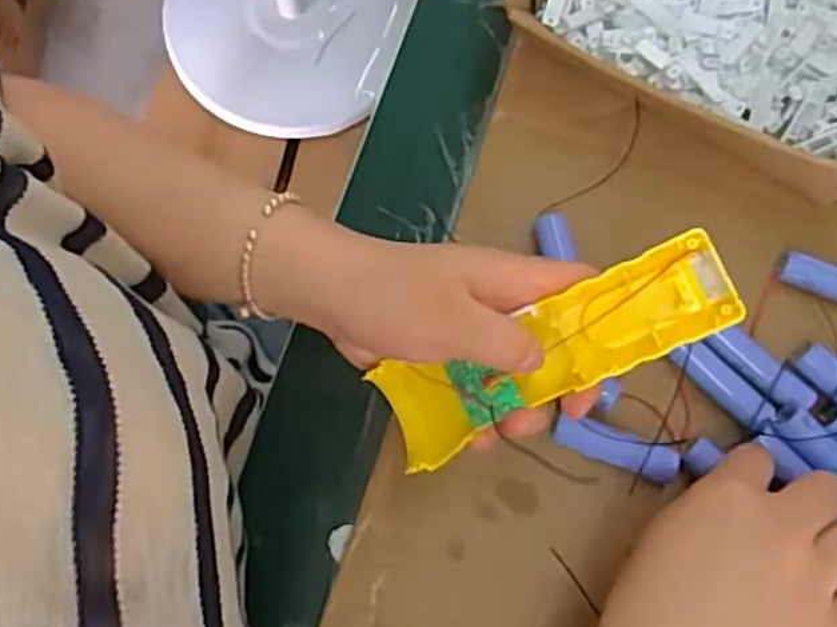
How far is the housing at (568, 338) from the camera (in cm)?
35.5
